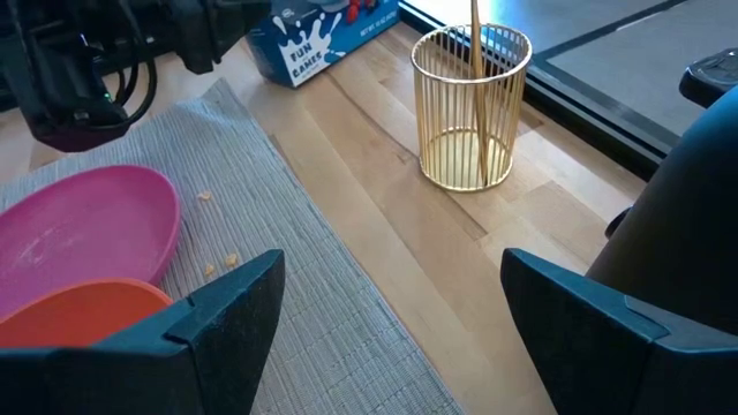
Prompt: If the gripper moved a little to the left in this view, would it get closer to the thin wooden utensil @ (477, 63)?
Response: no

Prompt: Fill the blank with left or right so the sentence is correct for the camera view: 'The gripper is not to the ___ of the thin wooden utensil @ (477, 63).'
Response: right

